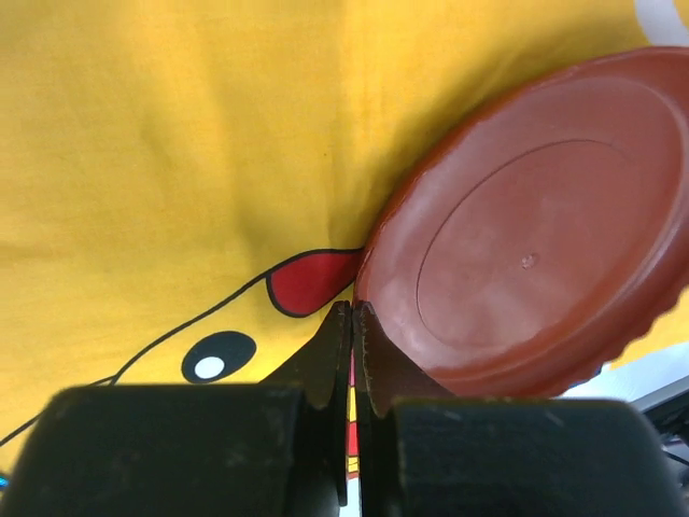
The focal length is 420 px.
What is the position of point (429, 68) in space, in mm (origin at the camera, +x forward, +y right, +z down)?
(113, 21, -51)

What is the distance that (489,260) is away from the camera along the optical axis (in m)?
0.162

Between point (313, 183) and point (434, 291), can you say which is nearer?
point (313, 183)

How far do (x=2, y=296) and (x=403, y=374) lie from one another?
10.4cm

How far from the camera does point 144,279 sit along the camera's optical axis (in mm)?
120

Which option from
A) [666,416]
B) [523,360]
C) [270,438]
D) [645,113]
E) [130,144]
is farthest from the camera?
[666,416]

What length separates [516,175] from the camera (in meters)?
0.142

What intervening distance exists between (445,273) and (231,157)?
88mm

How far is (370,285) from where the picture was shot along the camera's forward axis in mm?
146

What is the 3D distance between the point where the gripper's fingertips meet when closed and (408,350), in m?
0.039

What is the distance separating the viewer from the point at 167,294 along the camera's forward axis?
12.5 centimetres

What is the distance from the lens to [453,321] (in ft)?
0.579

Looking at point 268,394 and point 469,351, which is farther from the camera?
point 469,351

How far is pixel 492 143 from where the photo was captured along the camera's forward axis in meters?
0.130

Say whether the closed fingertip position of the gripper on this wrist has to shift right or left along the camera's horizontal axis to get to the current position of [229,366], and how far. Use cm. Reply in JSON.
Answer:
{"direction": "left", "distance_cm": 4.5}

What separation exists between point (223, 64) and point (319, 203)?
0.046 m

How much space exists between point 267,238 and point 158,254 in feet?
0.100

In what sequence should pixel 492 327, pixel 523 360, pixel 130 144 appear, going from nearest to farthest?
pixel 130 144 < pixel 492 327 < pixel 523 360

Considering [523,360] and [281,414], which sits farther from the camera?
[523,360]

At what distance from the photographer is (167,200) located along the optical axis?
0.355 ft

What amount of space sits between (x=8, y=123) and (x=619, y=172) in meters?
0.189

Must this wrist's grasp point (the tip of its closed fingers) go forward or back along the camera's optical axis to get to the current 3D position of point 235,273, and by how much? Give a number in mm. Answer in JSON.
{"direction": "back", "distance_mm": 20}

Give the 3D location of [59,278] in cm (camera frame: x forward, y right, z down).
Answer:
(11.0, -7.7, 0.5)

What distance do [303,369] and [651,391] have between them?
42.9cm

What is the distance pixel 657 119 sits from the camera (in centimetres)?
14.9

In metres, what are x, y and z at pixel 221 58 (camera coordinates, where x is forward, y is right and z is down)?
(0.093, -0.029, -0.045)

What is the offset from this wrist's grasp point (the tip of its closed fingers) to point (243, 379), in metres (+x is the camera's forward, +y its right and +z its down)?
(0.011, -0.042, 0.027)
